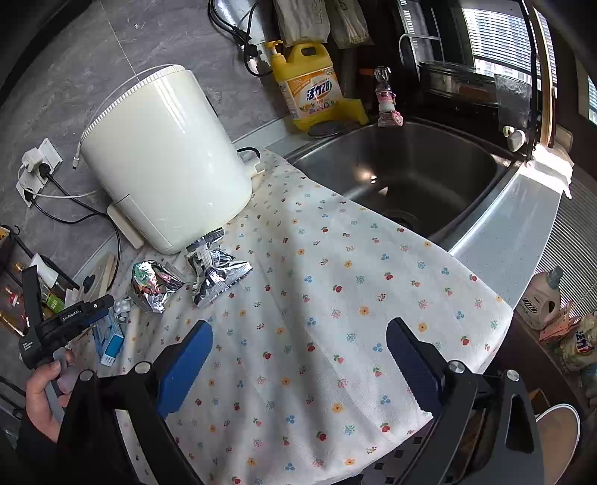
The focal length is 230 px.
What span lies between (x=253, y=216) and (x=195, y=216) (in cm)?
8.6

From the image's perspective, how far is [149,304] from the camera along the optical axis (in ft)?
0.794

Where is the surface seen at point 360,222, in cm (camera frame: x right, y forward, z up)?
(6.8, 24.0, 3.6)

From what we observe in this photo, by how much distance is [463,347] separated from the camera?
13.3 cm

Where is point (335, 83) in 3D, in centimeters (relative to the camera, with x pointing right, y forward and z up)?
(9.0, 43.4, 41.7)

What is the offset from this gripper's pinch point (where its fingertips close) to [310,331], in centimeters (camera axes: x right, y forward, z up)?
(0.9, 5.2, -2.6)

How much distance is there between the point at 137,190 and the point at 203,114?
13.5 cm

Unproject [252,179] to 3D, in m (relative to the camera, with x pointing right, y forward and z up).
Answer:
(-0.082, 0.384, 0.134)

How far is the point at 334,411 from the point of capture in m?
0.137

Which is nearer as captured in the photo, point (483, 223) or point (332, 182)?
point (483, 223)

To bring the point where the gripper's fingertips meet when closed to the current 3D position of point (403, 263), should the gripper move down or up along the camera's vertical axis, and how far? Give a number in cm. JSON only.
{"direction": "up", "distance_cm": 3.0}

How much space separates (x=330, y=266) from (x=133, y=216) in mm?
289

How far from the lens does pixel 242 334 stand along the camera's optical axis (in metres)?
0.214

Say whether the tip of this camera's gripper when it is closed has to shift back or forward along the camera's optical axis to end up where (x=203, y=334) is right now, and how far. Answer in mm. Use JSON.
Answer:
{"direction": "back", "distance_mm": 27}

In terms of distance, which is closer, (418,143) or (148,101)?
(148,101)

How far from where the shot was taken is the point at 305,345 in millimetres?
178

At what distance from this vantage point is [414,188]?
47.3cm

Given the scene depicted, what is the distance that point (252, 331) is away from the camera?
0.697 ft

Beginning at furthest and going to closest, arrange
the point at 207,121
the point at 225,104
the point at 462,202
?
the point at 225,104 → the point at 462,202 → the point at 207,121

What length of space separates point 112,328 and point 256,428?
0.901 feet

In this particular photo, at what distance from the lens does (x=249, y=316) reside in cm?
22.5

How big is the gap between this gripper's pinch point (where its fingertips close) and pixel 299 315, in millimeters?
69

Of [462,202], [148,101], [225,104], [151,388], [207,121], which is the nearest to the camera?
[151,388]

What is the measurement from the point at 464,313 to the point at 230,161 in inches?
13.50

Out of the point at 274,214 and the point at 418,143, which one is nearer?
the point at 274,214

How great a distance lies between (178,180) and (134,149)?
0.078m

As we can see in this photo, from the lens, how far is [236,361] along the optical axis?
196 mm
